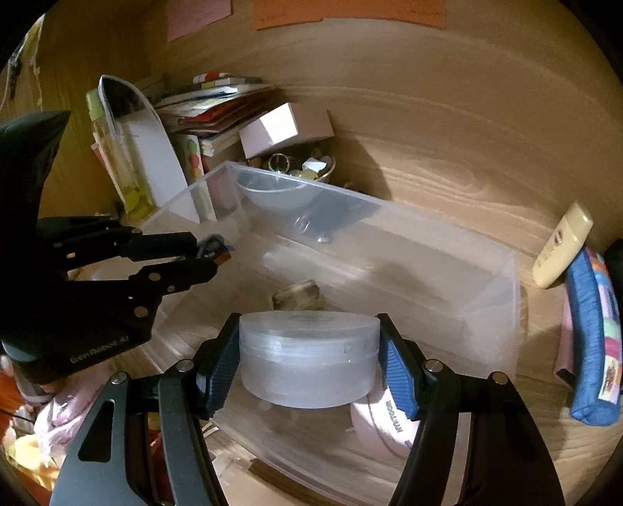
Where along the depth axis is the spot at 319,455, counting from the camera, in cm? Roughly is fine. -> Estimated at 12cm.
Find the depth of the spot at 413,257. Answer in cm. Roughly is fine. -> It's 17cm away.
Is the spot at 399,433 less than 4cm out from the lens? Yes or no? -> No
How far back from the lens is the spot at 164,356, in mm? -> About 166mm from the camera.
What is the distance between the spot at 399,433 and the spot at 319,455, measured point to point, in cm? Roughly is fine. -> It comes to 7cm.
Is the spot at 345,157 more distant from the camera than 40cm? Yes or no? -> No
